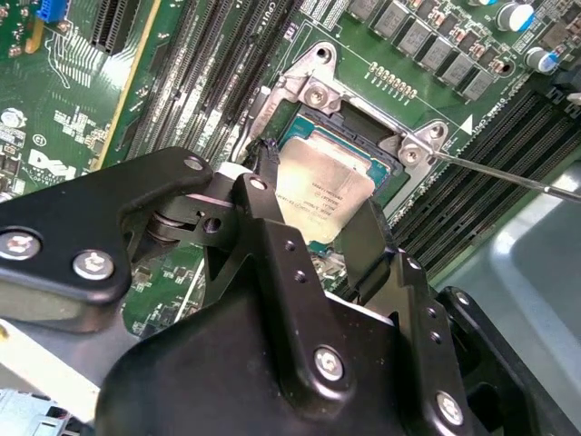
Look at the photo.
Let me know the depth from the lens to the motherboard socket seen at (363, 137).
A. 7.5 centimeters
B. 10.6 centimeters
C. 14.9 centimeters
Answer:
C.
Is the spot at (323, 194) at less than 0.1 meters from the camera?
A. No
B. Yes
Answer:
A.
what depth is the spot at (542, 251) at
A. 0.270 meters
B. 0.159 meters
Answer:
B.
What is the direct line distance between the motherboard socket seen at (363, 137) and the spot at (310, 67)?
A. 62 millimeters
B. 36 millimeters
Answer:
B.
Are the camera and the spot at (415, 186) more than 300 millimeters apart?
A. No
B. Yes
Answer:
A.
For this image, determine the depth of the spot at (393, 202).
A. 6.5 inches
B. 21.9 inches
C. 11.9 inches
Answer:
A.
